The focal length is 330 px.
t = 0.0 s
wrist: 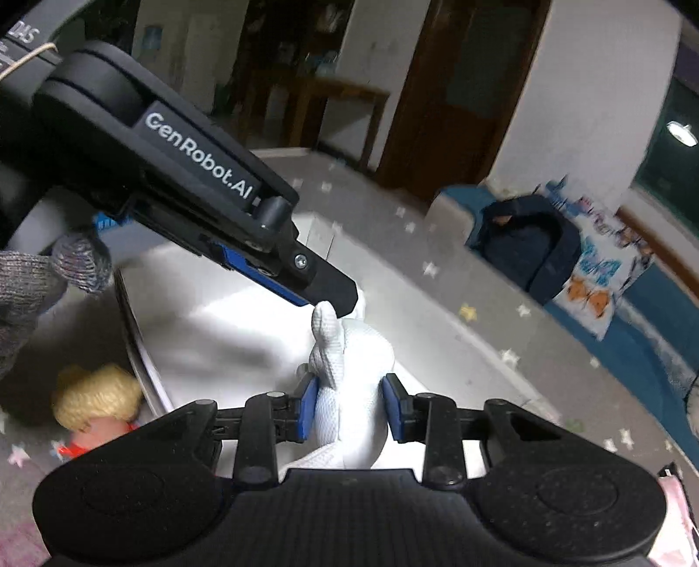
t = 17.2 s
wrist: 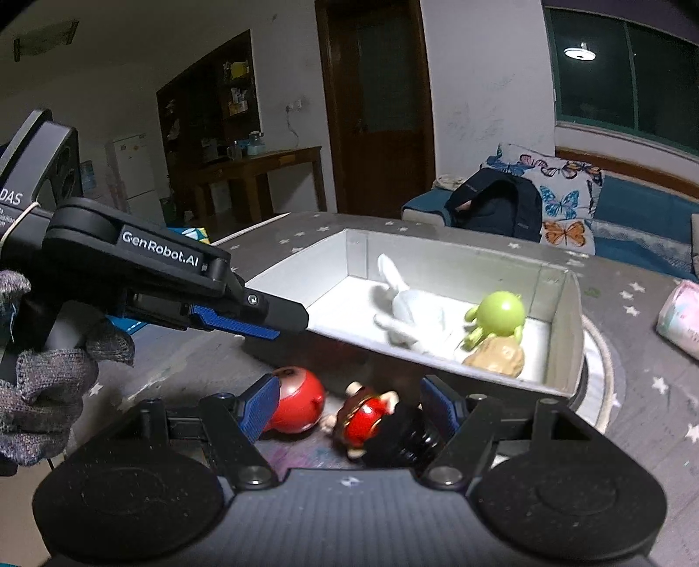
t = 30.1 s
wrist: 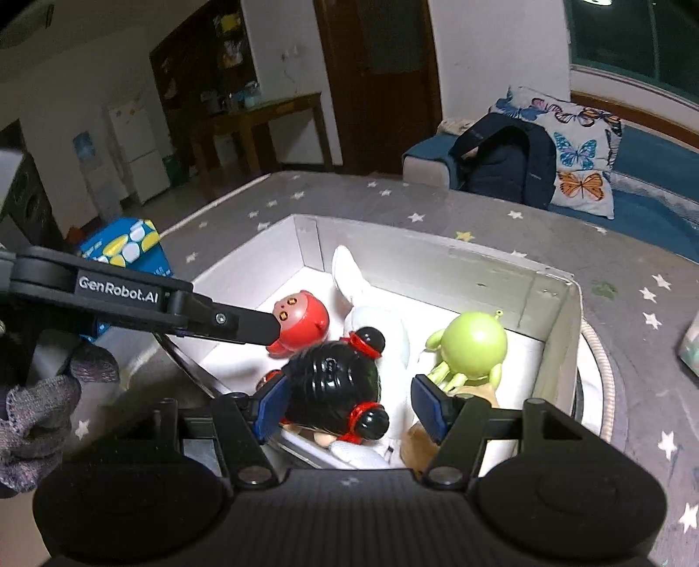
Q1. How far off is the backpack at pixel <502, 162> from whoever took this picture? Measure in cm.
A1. Around 101.7 centimeters

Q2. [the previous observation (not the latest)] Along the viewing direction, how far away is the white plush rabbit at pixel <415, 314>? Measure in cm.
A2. Around 27.5 centimeters

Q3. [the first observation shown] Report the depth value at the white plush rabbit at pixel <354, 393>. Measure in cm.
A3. Around 12.6 centimeters

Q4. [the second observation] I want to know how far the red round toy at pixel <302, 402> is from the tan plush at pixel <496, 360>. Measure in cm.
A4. Around 14.4 centimeters

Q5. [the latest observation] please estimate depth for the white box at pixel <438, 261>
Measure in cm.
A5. Around 26.5 centimeters

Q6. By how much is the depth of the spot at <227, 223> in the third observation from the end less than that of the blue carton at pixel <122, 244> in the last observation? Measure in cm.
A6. 25.2 centimeters

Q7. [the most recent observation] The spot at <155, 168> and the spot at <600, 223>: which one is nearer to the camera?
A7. The spot at <600, 223>

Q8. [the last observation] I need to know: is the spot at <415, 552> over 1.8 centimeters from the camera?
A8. Yep

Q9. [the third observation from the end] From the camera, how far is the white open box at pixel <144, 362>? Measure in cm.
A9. Around 14.3 centimeters

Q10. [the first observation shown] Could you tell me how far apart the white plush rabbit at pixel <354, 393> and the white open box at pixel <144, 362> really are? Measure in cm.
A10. Around 10.9 centimeters

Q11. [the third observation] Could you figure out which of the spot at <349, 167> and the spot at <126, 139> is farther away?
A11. The spot at <126, 139>

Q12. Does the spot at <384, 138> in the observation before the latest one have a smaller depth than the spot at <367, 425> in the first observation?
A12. Nope

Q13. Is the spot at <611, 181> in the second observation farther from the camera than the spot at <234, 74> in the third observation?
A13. Nope

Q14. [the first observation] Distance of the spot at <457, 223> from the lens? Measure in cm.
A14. Around 114.0 centimeters

